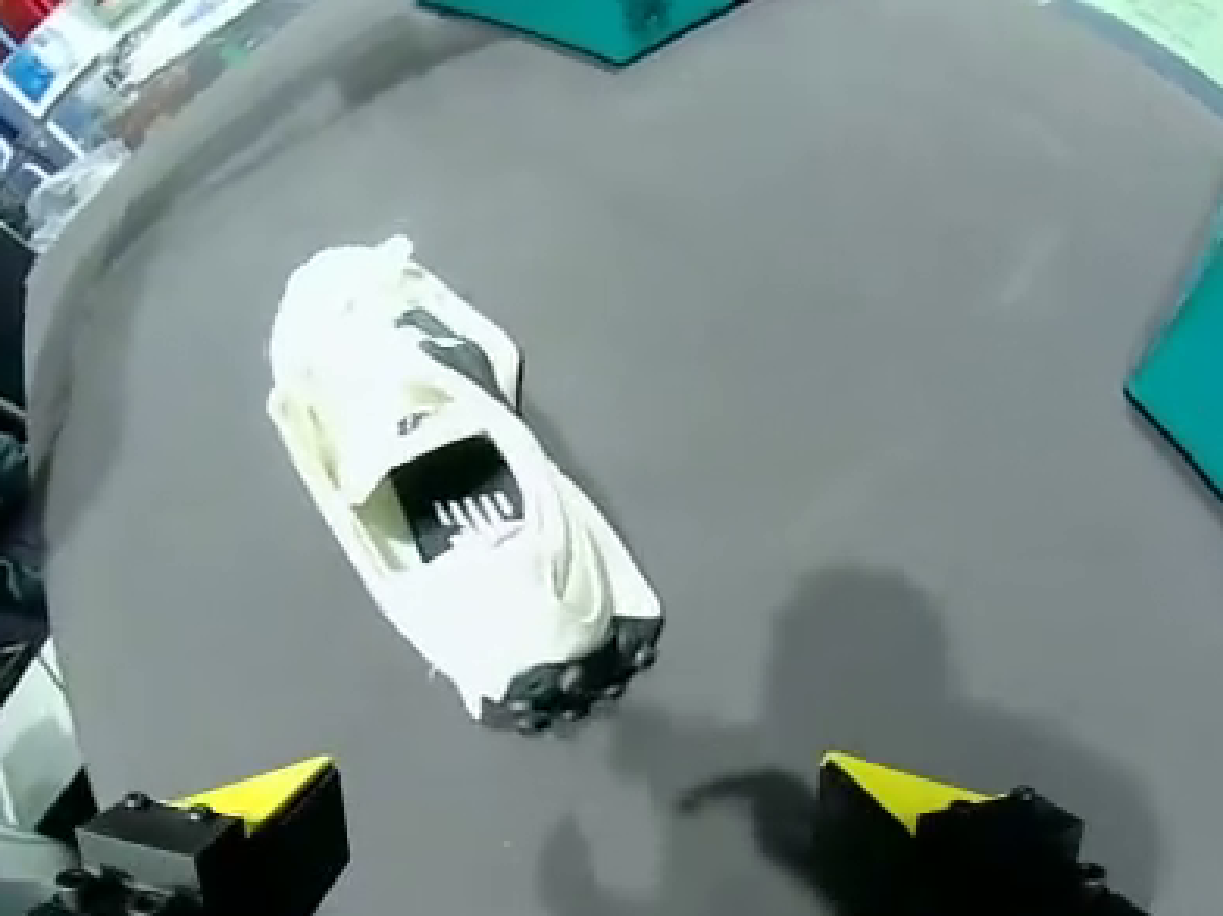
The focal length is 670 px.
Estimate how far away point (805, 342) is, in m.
0.297
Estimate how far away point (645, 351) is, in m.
0.320
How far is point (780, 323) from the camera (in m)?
0.304
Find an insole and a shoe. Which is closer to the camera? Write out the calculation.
Insole: pixel (458, 492), depth ≈ 27.6 cm
Shoe: pixel (486, 554), depth ≈ 18.1 cm
Depths: 18.1 < 27.6
Answer: shoe
